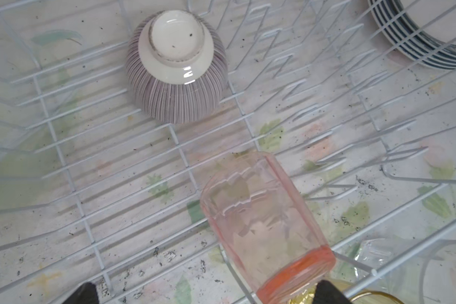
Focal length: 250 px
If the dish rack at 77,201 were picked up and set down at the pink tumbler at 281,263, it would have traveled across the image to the right.
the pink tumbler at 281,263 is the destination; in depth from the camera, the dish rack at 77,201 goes closer
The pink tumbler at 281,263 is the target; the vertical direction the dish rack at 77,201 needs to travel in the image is down.
